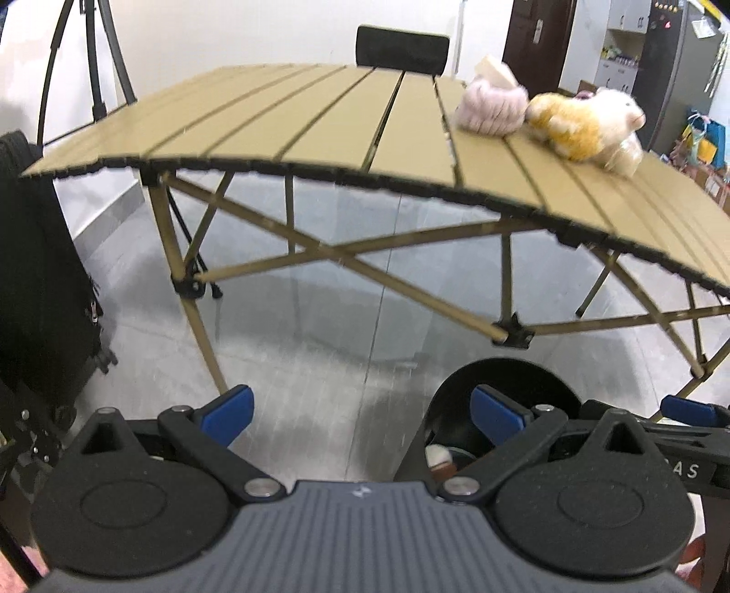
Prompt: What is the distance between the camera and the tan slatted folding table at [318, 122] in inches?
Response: about 10.4 inches

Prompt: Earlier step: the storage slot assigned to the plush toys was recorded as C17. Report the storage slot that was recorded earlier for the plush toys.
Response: The recorded storage slot for the plush toys was C17.

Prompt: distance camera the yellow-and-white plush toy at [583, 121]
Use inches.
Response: about 9.6 inches

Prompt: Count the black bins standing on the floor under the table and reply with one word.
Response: One

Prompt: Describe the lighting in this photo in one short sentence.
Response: The room is brightly and evenly lit.

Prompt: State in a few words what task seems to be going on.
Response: Handling plush toys on a table

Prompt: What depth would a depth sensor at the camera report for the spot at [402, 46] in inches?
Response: about 40.8 inches

